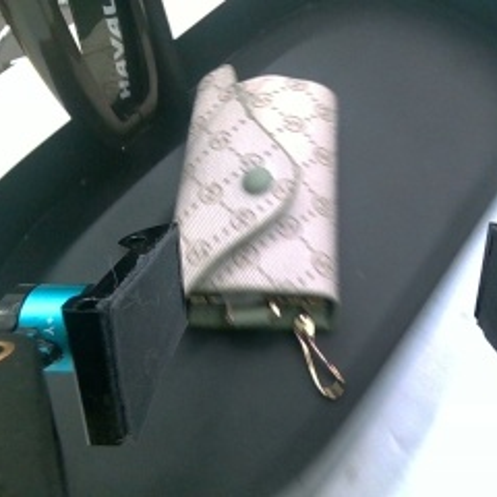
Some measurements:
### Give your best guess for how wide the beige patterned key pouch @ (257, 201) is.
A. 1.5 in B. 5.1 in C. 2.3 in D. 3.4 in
C

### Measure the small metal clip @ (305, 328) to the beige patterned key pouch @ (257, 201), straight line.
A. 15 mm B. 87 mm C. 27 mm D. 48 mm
D

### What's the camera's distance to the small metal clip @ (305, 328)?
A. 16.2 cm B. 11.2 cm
A

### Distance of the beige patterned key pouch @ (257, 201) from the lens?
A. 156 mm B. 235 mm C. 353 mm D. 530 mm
A

